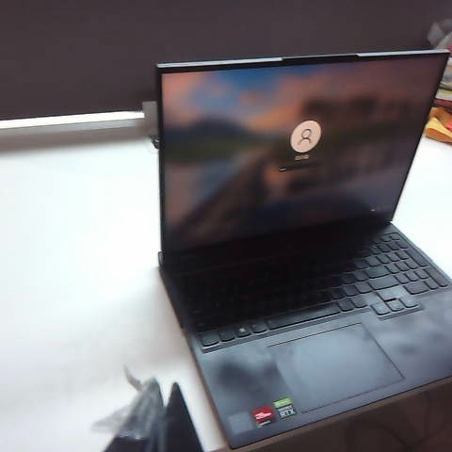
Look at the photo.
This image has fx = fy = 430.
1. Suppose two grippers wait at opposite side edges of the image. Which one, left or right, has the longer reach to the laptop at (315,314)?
left
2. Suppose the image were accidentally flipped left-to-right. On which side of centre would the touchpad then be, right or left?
left
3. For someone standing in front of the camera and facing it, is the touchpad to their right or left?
left
